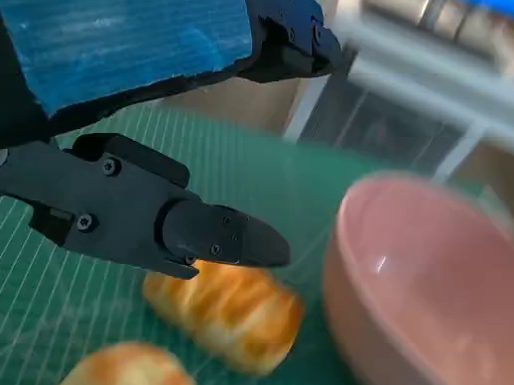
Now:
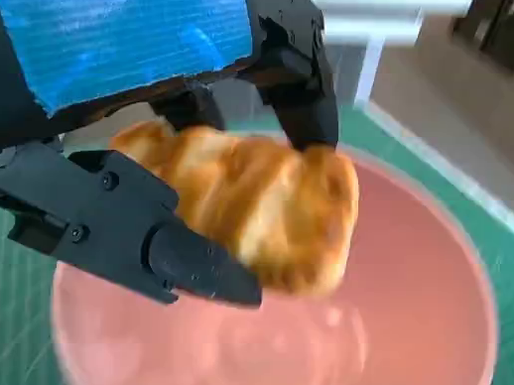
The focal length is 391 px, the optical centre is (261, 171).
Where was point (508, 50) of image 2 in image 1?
out of view
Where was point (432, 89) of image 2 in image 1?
[501, 192]
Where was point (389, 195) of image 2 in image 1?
out of view
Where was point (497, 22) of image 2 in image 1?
out of view
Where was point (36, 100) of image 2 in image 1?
on the gripper
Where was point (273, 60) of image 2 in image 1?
on the gripper
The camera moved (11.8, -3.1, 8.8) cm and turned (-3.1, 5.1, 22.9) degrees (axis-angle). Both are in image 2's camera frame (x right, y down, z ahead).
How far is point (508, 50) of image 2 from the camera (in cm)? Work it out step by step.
In image 1: out of view, so can't triangulate
Depth by eye: about 246.6 cm
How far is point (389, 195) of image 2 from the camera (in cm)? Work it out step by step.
In image 1: out of view, so can't triangulate
Depth by eye: about 24.5 cm
